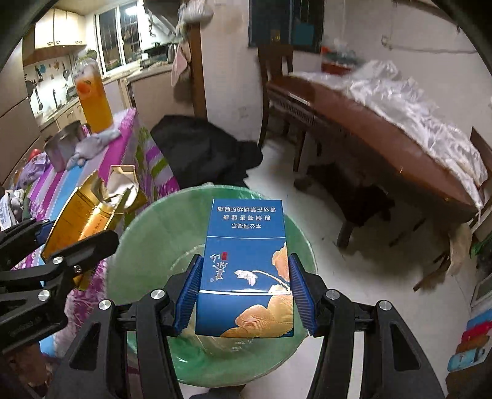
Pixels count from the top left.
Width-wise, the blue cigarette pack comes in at 52 millimeters.
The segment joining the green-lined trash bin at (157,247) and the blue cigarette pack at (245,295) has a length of 216 millimeters.
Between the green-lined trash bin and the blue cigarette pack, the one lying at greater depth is the green-lined trash bin.
